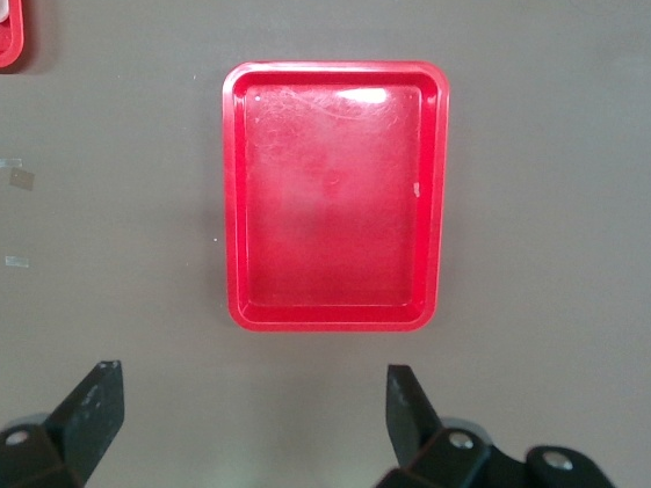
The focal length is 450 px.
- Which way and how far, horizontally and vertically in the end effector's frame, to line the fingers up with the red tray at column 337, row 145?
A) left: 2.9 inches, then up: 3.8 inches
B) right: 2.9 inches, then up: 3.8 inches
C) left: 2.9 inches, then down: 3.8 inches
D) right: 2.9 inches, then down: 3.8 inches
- B
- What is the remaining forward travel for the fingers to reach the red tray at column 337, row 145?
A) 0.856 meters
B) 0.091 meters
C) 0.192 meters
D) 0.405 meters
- D
